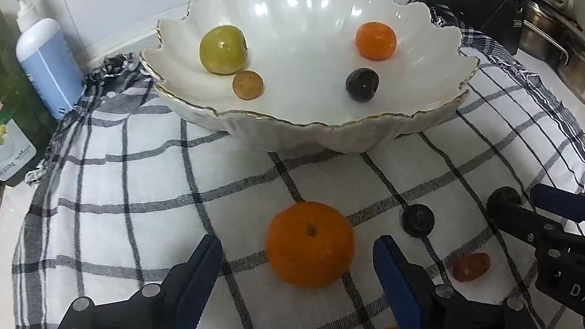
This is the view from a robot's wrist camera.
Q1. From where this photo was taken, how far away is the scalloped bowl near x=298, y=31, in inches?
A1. Approximately 11.3 inches

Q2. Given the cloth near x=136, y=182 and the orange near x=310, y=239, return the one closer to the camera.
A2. The orange

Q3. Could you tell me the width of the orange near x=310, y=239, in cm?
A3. Approximately 4.5 centimetres

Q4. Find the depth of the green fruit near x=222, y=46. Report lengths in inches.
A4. Approximately 8.4 inches

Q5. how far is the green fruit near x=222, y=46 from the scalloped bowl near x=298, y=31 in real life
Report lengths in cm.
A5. Approximately 11.7 centimetres

